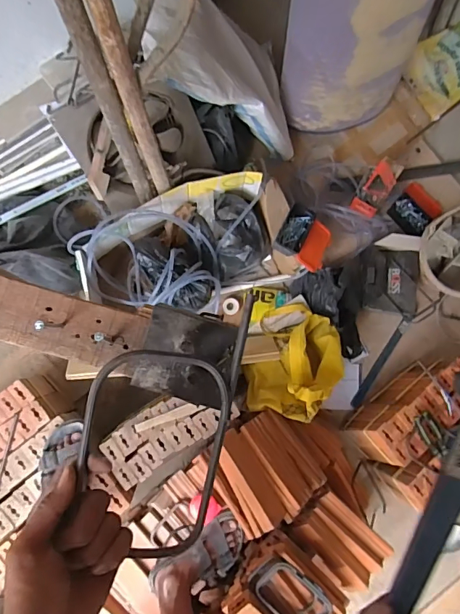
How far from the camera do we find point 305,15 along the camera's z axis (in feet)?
3.685

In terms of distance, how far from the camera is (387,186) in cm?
135.3

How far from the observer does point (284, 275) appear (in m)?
1.383

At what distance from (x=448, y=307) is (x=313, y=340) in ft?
1.715

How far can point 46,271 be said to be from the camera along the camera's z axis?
116.6 cm

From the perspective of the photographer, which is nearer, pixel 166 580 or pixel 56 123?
pixel 166 580

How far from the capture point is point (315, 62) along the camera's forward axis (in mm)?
1189

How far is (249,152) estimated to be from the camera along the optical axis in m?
1.446

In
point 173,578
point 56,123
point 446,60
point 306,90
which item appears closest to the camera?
point 173,578

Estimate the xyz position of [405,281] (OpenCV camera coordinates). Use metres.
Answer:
(0.551, -0.078, 1.364)

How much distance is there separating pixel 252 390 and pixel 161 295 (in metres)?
0.379

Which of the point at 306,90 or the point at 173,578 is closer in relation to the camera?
the point at 173,578

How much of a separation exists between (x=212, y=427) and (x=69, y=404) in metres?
0.416

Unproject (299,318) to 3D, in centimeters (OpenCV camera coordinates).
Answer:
(20.8, 3.4, 130.9)

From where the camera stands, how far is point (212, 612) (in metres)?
1.053

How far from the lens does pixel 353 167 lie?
1.443 metres

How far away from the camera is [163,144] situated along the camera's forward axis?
4.227 feet

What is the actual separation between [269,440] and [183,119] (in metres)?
0.914

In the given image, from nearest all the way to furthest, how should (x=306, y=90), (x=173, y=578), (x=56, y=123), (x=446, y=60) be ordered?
1. (x=173, y=578)
2. (x=56, y=123)
3. (x=306, y=90)
4. (x=446, y=60)

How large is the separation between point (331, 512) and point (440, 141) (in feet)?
4.293

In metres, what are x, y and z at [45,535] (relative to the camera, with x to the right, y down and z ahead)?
(-0.127, 0.157, 0.300)

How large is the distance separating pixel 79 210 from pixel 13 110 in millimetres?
319

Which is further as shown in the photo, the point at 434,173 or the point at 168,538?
the point at 434,173
